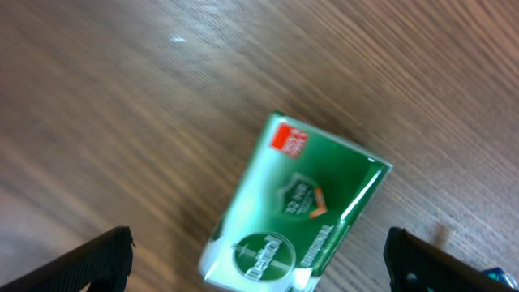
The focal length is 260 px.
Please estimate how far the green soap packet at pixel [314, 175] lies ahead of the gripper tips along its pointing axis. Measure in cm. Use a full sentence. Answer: For the fingertips to be even with the green soap packet at pixel [314, 175], the arm must advance 2.7 cm.
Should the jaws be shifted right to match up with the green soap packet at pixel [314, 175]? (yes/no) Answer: Yes.
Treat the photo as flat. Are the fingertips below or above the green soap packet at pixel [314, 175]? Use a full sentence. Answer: In the photo, the fingertips are below the green soap packet at pixel [314, 175].
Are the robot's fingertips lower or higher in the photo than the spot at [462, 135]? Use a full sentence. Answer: The robot's fingertips are lower in the photo.
